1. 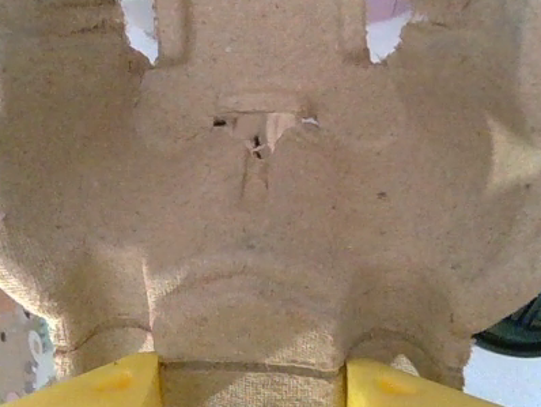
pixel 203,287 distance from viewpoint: 0.087 m
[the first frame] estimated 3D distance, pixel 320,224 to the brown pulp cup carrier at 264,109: 0.026 m
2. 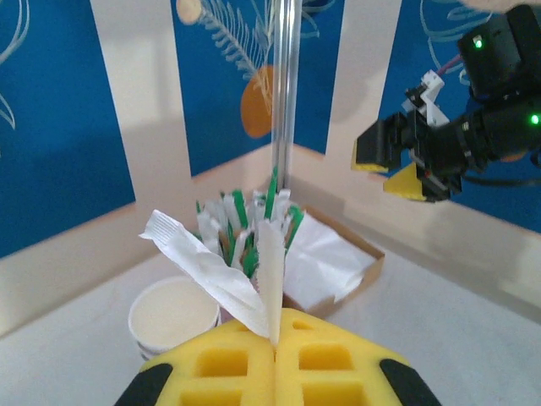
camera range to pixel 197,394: 0.059 m
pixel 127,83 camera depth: 0.514 m
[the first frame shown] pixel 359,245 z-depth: 0.092 m
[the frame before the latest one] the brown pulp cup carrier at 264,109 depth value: 0.104 m
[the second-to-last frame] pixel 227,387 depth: 0.089 m
